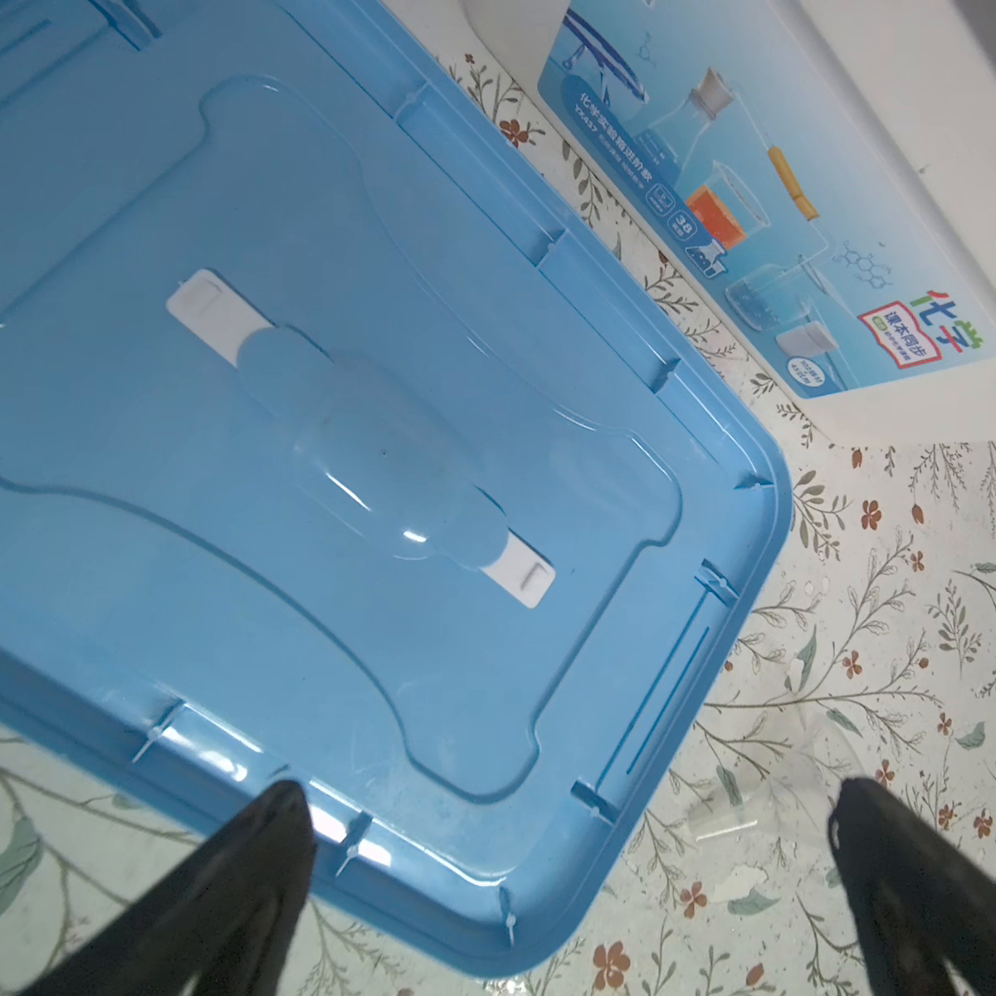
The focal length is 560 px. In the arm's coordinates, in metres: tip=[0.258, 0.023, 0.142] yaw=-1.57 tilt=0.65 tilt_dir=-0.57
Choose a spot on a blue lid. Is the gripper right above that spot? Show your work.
Blue lid: at (304, 485)
Spot straight below the gripper: (446, 656)
Offset right in the image ≈ -0.051 m
Offset up in the image ≈ 0.061 m
Image right, in the arm's axes = (cos(yaw), sin(yaw)) = (cos(-1.57), sin(-1.57)) = (0.001, -1.000)
Image up, in the arm's axes = (-sin(yaw), cos(yaw)) = (1.000, 0.001)
Move = offset right · image right + offset up · image up = -0.051 · (0.001, -1.000) + 0.061 · (1.000, 0.001) = (0.061, 0.051) m
Goal = tip + move = (0.258, 0.023) + (0.061, 0.051) = (0.319, 0.074) m
Length of the move = √(0.061² + 0.051²) = 0.080 m
Lined up (within 0.02 m)? 0.080 ≥ 0.02, so no
